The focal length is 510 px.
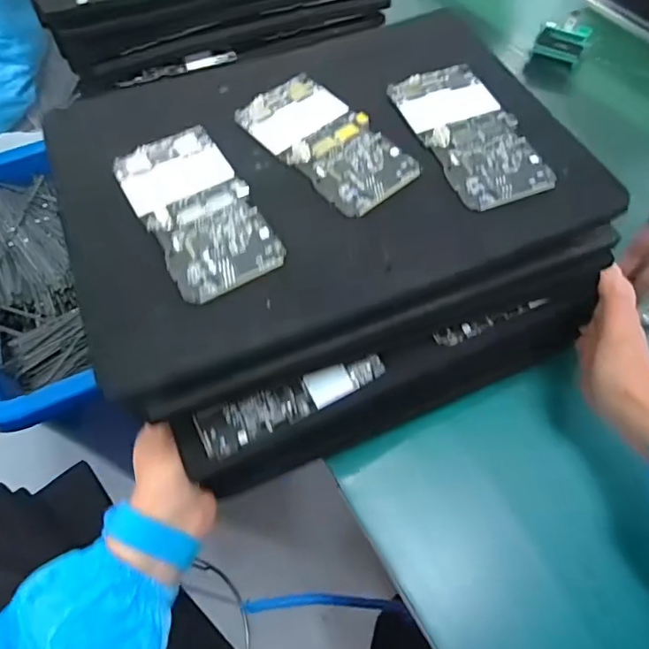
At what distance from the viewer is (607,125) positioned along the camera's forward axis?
65.4cm

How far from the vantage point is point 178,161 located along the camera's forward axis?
34.3 centimetres

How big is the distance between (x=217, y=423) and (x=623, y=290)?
0.301m

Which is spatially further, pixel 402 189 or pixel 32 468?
pixel 32 468

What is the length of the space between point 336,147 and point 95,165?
16.1 cm

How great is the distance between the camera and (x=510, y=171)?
333mm

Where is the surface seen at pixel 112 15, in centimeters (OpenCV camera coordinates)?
(-20.6, -30.1, 49.5)

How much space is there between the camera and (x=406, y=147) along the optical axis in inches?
13.72

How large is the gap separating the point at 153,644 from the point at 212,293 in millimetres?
212

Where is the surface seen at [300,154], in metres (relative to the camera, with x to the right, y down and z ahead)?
(-0.016, -0.115, 0.343)

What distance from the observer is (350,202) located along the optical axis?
0.324 m

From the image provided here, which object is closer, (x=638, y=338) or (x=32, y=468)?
(x=638, y=338)

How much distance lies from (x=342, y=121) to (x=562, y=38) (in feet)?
1.726

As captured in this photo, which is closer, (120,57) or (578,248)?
(578,248)

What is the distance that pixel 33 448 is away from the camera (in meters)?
1.289

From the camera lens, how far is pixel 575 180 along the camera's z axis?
0.331 metres

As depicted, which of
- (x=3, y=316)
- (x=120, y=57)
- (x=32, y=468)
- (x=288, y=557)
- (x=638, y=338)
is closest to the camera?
(x=638, y=338)

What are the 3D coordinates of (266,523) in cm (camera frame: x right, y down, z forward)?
(-11.8, 40.7, 103.5)

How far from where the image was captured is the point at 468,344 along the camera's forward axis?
36.6cm

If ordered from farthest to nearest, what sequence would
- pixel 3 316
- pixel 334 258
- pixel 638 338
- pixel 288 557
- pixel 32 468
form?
pixel 32 468
pixel 288 557
pixel 3 316
pixel 638 338
pixel 334 258

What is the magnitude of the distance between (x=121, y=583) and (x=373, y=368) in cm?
20.8

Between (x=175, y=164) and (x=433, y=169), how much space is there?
0.173m

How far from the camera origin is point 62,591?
0.302m
